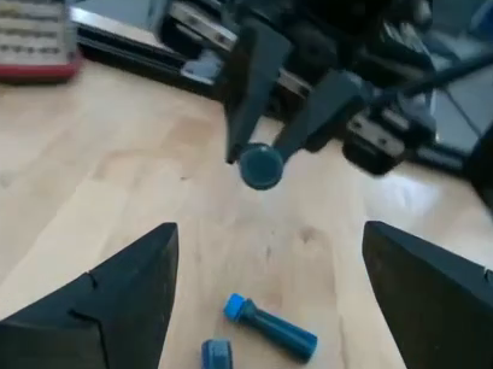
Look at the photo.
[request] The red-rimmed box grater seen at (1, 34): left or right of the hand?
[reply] Left.
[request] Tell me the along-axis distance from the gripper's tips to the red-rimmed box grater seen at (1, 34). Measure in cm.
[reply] 32.4 cm.
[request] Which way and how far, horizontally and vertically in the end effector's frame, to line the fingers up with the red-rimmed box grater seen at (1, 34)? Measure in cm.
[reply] Left: 25.0 cm; up: 4.7 cm.
